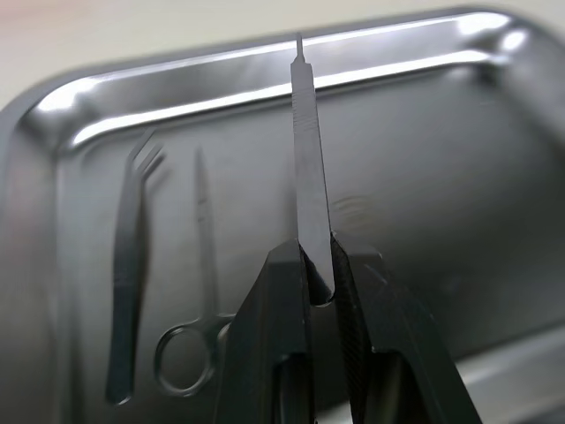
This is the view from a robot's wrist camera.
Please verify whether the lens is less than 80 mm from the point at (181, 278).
nope
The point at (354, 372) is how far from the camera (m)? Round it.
Its depth is about 0.07 m.
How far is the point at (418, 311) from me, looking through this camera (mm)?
Estimated at 66 mm.
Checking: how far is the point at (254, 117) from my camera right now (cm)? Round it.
I'd say 19 cm.
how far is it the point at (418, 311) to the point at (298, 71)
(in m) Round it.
approx 0.10 m
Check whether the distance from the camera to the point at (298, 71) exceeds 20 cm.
nope
